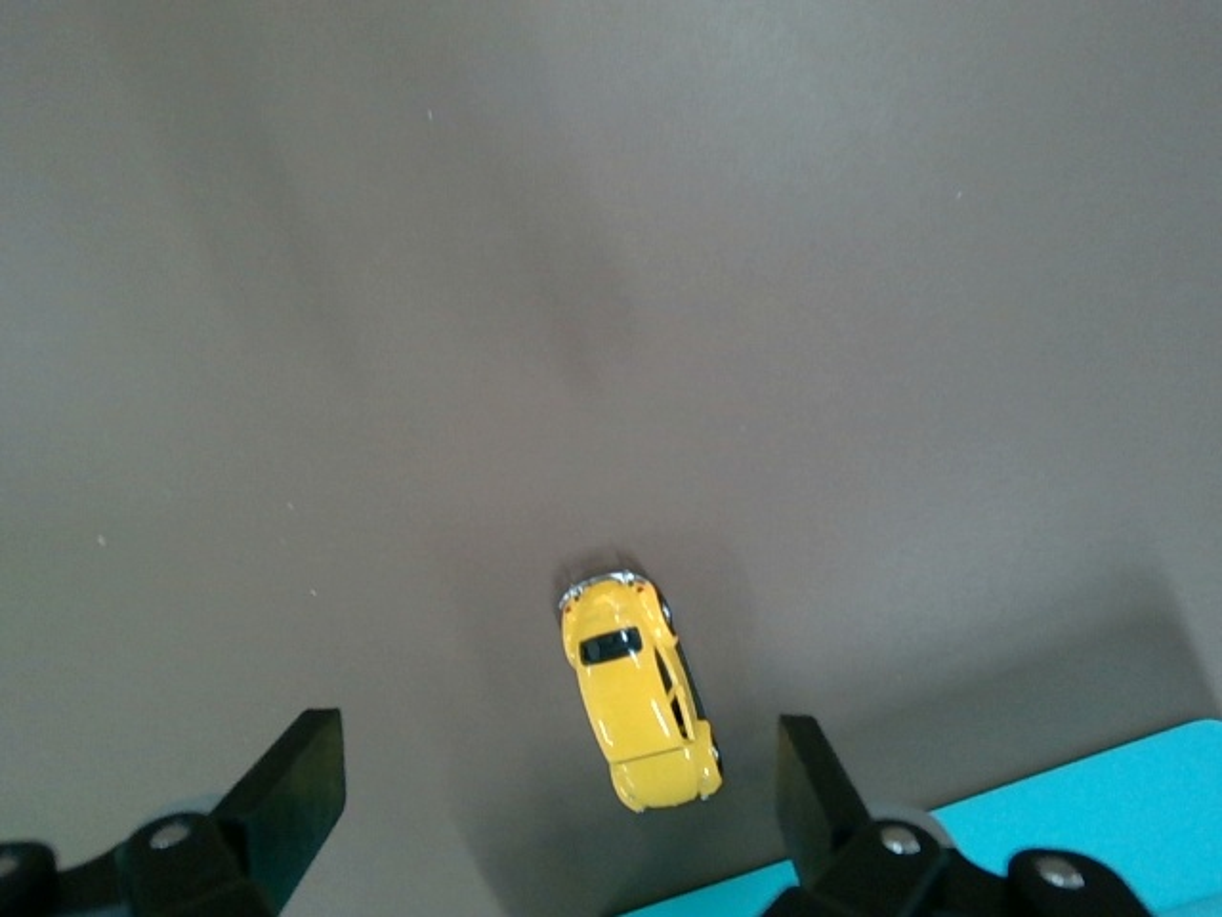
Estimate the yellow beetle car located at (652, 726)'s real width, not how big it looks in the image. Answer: ~4.6 centimeters
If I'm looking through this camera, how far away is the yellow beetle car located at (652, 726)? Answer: ~30.1 centimeters
